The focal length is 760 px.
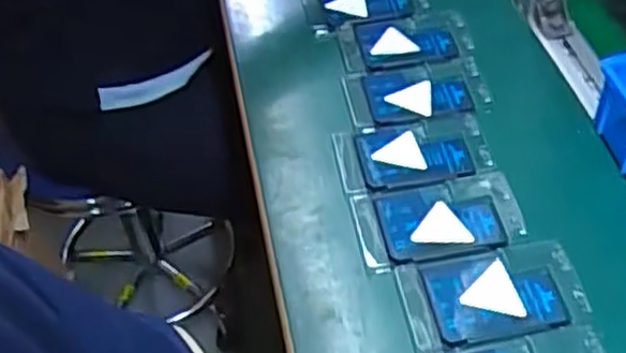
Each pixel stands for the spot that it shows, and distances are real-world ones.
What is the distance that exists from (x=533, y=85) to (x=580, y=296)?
0.909ft

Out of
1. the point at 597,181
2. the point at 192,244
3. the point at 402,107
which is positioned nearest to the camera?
the point at 597,181

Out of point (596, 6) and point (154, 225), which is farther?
point (154, 225)

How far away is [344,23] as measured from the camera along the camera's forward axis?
2.623 feet

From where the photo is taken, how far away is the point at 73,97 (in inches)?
37.88

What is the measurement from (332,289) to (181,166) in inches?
18.05

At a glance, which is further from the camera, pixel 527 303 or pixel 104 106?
pixel 104 106

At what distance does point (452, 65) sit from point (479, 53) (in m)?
0.10

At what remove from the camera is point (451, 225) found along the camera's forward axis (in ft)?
2.00

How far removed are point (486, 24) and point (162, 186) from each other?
466mm

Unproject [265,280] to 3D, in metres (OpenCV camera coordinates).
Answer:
(-0.088, 0.191, 1.404)

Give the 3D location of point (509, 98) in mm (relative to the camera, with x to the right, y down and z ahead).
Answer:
(194, -77, 755)

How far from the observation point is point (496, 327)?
54.0cm

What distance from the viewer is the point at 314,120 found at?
715mm

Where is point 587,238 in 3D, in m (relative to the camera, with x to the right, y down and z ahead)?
(0.218, 0.049, 0.609)

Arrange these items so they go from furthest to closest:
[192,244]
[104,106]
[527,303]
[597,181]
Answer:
[192,244] → [104,106] → [597,181] → [527,303]

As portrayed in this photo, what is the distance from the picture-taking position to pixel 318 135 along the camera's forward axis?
0.69m

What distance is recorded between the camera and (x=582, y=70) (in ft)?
2.43

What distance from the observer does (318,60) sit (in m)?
0.79

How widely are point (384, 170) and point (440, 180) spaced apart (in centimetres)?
4.9

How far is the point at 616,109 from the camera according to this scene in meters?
0.62

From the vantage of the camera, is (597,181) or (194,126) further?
(194,126)
